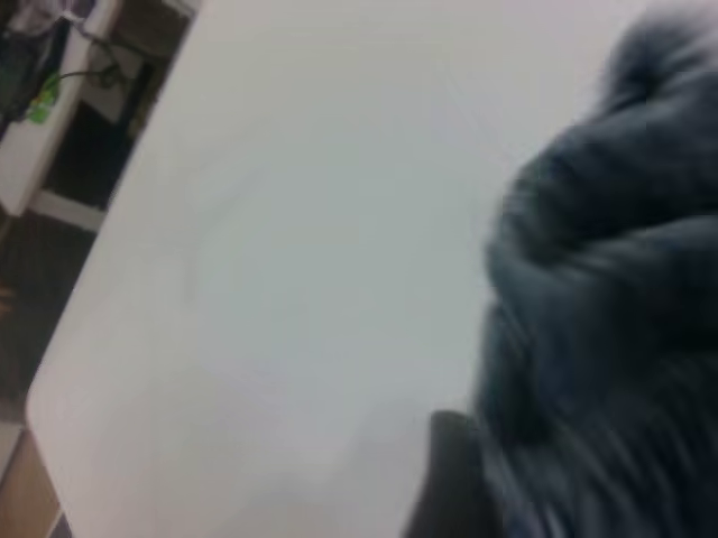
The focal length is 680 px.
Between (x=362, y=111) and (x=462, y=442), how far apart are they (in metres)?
0.354

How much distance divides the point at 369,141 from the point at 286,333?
0.130m

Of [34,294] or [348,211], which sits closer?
[348,211]

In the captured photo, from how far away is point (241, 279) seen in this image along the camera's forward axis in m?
0.479

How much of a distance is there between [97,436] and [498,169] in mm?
411

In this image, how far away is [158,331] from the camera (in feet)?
1.791

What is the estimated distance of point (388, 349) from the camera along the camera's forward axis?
35.3cm

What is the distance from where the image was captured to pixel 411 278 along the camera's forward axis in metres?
0.358

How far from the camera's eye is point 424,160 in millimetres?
380

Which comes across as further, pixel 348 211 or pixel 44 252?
pixel 44 252

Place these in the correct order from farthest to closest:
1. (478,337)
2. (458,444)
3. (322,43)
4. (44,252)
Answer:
(44,252), (322,43), (478,337), (458,444)

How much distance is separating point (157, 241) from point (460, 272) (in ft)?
1.140

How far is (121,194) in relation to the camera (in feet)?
2.269

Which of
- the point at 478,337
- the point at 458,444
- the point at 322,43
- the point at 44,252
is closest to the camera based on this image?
the point at 458,444

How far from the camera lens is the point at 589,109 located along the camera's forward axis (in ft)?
1.009

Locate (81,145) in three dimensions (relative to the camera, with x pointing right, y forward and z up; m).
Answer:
(-0.709, 1.794, 0.341)

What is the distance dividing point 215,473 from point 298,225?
16.6 cm

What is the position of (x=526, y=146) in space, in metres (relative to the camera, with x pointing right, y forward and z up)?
(0.083, 0.329, 0.062)

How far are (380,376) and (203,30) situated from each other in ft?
1.502

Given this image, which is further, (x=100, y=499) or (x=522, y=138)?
(x=100, y=499)

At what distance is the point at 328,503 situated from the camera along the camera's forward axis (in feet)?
1.151

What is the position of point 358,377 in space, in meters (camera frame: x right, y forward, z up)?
(0.003, 0.364, -0.054)

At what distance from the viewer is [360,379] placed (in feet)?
1.186
